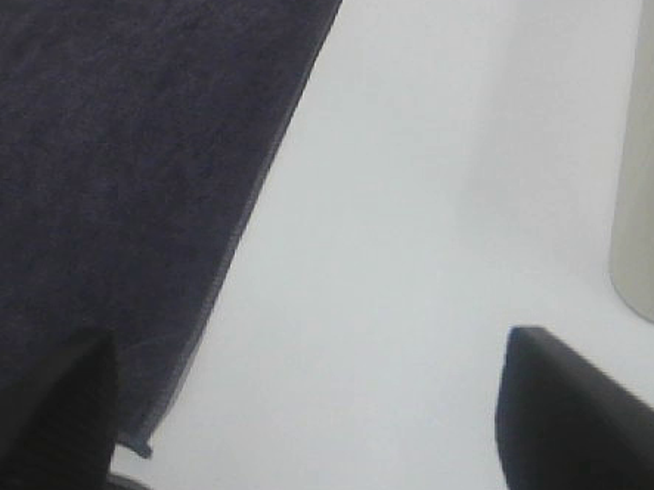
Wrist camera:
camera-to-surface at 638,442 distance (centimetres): 9
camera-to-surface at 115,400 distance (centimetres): 12
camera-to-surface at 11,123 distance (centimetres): 46
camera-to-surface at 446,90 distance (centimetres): 50
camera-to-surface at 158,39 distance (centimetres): 50
